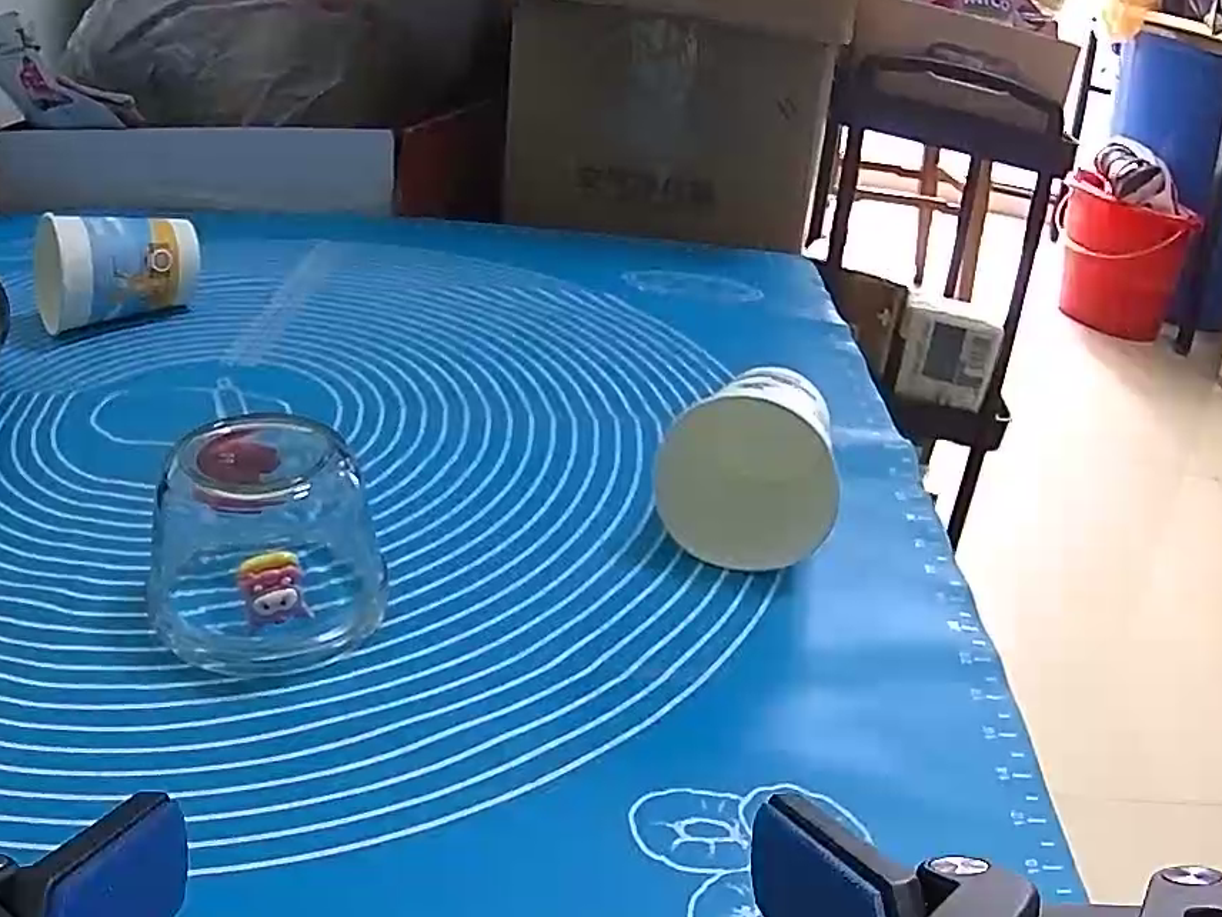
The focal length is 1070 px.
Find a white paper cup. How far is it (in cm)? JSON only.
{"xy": [747, 472], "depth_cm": 38.1}
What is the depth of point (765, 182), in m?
0.767
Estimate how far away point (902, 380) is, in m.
0.864
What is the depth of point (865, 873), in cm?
10.4
